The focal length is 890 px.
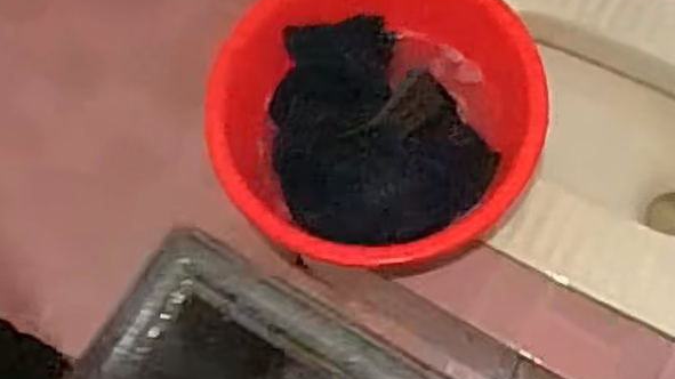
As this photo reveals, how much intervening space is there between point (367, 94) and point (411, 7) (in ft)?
0.377

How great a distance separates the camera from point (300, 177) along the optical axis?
1.034 metres

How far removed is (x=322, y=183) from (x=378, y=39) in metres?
0.187

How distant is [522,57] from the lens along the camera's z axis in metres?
0.995

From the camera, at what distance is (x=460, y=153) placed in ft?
3.299

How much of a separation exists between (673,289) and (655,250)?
1.84 inches

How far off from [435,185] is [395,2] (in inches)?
8.75

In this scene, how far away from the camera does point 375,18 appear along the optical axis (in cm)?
105.4

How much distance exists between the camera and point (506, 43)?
99.9cm

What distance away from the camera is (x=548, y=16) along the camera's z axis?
1.115 metres

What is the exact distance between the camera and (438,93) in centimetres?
102.1

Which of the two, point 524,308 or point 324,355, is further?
point 524,308

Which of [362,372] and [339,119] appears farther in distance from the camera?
[339,119]

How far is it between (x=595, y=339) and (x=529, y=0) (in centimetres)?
43.8

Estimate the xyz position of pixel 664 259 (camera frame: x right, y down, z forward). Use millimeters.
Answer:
(370, 79, 996)

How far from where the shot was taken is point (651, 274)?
0.996m

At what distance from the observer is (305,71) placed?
1.059m

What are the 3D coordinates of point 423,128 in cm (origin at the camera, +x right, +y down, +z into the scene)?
(10.0, -7.1, 102.5)

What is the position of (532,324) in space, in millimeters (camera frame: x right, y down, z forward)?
(219, 150, 993)

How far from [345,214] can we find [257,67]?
201 millimetres
